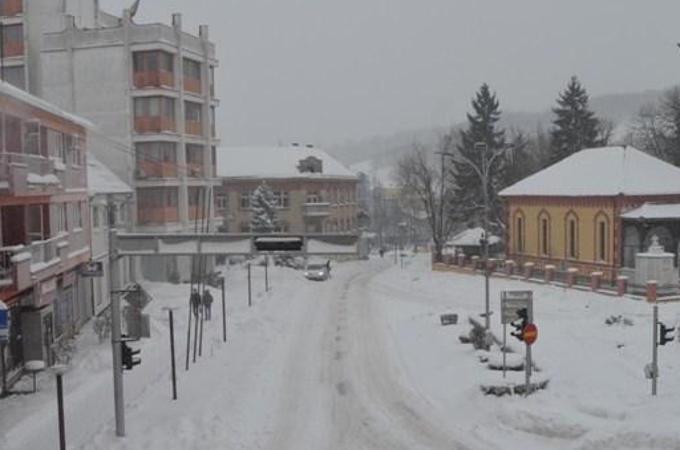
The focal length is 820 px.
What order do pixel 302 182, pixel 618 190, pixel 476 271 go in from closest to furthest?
1. pixel 618 190
2. pixel 476 271
3. pixel 302 182

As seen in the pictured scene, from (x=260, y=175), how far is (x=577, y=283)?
37257mm

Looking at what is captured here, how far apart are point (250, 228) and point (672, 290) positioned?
3988 cm

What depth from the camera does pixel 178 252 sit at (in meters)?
21.5

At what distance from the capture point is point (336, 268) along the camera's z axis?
2511 inches

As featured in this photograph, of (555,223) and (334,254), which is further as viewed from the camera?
(555,223)

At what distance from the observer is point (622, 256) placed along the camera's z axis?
1726 inches

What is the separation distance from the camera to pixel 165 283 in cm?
4980

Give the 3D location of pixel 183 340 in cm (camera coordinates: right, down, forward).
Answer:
(-581, 431, 3072)

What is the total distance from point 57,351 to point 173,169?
23.8m

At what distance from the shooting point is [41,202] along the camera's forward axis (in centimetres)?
2660

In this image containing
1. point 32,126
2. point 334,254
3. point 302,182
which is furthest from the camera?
point 302,182

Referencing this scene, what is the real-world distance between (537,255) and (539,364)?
92.6 ft

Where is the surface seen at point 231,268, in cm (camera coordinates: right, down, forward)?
(-762, 309, 5806)

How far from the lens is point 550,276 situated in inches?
1779

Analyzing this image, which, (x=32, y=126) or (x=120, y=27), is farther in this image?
(x=120, y=27)

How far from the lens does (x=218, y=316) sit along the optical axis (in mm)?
37345

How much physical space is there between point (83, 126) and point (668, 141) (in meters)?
56.0

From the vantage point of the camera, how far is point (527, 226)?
51451 mm

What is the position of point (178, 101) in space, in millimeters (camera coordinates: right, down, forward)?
(-9925, -7596, 50799)

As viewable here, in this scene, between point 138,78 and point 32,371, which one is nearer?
point 32,371

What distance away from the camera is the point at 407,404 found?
22175mm

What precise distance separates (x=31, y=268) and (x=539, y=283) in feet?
97.3
